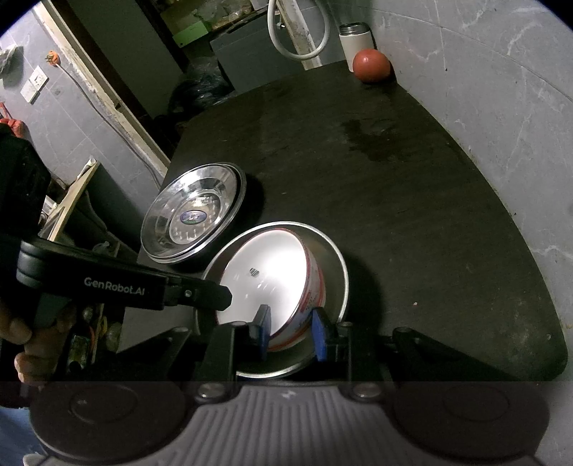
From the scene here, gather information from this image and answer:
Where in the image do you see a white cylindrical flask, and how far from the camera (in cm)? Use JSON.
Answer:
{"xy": [355, 41], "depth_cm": 39.7}

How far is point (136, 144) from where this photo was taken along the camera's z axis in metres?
0.899

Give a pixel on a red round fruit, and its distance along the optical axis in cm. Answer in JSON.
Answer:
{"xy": [370, 65], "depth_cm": 37.7}

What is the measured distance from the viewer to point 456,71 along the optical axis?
203 millimetres

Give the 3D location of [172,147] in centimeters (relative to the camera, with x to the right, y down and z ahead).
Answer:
(-57.1, -48.3, 110.4)

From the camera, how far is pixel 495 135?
18.9 cm

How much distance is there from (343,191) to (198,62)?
195.6 centimetres

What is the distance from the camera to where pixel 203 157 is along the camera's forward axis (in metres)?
0.467

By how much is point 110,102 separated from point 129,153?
0.249 m

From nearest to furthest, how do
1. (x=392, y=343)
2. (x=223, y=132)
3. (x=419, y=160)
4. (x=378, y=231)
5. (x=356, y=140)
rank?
(x=392, y=343) → (x=378, y=231) → (x=419, y=160) → (x=356, y=140) → (x=223, y=132)

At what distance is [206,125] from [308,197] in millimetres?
405

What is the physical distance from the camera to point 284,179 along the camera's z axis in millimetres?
340

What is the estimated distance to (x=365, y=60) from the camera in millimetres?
377

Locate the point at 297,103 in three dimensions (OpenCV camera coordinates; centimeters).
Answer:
(0.9, -27.7, 45.4)

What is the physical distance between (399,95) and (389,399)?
0.457 meters

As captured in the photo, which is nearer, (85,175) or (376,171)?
(376,171)

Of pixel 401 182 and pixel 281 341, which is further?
pixel 401 182

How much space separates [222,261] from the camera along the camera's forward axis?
0.203 meters

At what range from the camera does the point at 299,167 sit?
1.126 ft
